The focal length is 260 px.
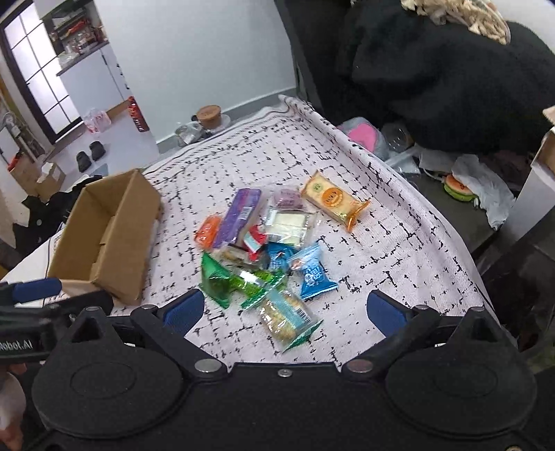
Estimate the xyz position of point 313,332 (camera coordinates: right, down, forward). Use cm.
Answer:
(3.2, 11.9, 27.9)

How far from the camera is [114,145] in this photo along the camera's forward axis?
5.226 ft

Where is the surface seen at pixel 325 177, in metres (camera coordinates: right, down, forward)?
(0.064, -0.079, 0.400)

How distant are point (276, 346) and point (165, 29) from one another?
141.1 cm

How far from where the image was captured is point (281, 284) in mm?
315

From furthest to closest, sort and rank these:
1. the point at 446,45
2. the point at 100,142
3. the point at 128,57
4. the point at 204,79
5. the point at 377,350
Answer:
the point at 100,142 > the point at 204,79 > the point at 128,57 > the point at 446,45 > the point at 377,350

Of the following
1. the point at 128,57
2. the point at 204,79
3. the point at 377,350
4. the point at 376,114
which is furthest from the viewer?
the point at 204,79

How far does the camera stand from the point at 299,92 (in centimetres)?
146.9

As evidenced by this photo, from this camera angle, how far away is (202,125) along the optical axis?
1.268 meters

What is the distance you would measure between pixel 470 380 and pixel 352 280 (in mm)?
264

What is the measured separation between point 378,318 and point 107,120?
8.565 ft

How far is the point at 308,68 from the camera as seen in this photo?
0.385m

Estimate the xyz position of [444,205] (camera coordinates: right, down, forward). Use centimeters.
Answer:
(26.8, -3.7, 37.5)

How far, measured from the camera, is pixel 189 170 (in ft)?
1.579

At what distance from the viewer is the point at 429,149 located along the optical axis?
0.375 meters

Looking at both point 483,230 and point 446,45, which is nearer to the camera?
point 446,45

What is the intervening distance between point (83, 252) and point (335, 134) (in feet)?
1.624

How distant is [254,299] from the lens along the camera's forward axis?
303 mm

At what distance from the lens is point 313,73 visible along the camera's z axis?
39.1 cm

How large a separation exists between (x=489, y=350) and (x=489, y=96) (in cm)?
35.4

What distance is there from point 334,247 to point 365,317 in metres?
0.099

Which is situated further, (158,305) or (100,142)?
(100,142)
